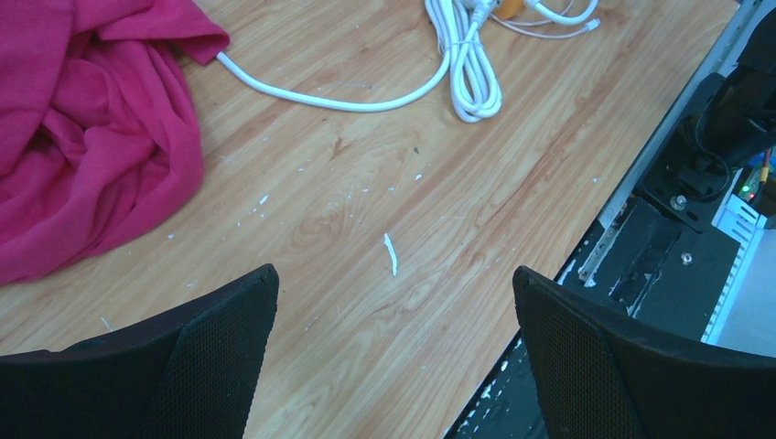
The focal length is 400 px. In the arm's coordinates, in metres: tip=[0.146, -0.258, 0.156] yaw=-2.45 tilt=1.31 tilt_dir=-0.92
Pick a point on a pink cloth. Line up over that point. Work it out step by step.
Pink cloth: at (101, 148)
Where the gripper would land: (365, 333)
Error right in the picture ≈ -0.184 m
Error up in the picture ≈ 0.104 m
Picture right, in the arm's axes = (cos(yaw), sin(yaw)) = (cos(-2.45), sin(-2.45)) = (-0.770, -0.638)
Picture up, in the arm's axes = (-sin(yaw), cos(yaw)) = (0.638, -0.770)
Move = error right × picture right + error up × picture up = -0.184 × (-0.770, -0.638) + 0.104 × (0.638, -0.770) = (0.208, 0.037) m
Goal = tip + move = (0.146, -0.258) + (0.208, 0.037) = (0.354, -0.221) m
Length of the move = √(0.208² + 0.037²) = 0.211 m
Lined up before moving (within 0.02 m)? 0.211 ≥ 0.02, so no
